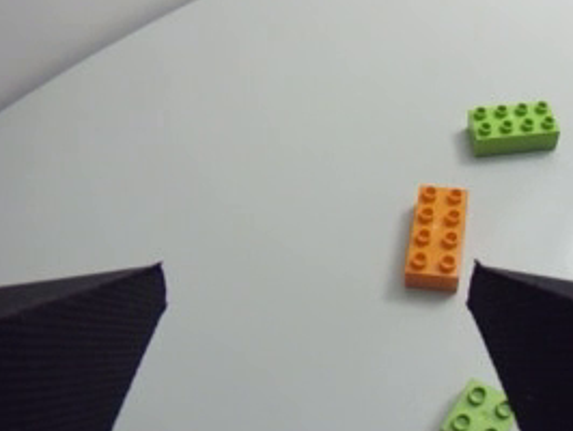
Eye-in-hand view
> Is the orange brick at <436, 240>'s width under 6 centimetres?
yes
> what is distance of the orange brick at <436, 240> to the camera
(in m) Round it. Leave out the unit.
0.28
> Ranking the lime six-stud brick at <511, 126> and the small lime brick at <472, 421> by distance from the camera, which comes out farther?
lime six-stud brick
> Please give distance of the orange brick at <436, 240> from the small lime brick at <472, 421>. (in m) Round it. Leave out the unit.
0.11
